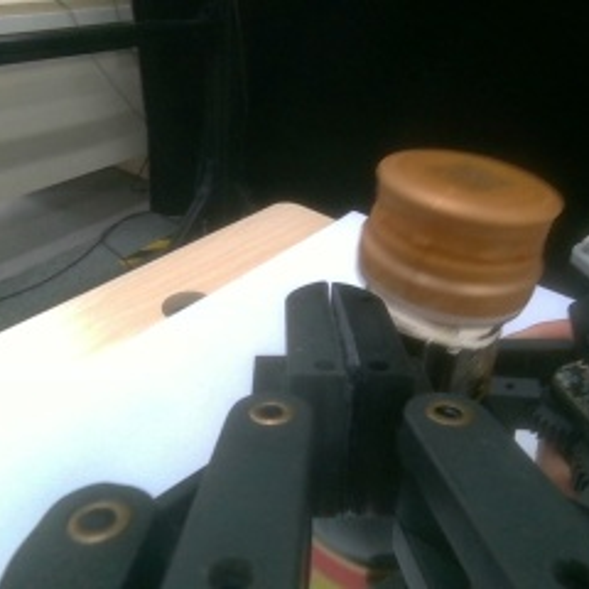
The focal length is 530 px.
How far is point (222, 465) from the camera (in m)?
0.062
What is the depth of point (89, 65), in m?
1.519
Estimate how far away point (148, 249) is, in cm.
174.8
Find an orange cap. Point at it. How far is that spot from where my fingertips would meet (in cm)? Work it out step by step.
Where the fingertips would meet: at (323, 330), depth ≈ 11.4 cm
Orange cap: at (460, 231), depth ≈ 10.5 cm
Forward = object depth - fingertip depth = 10.5 - 11.4 = -0.9 cm
Right of the fingertips ≈ 2.7 cm
Down from the fingertips ≈ -2.0 cm
Total distance = √(forward² + right² + down²) = √((-0.9)² + 2.7² + (-2.0)²) = 3.5 cm
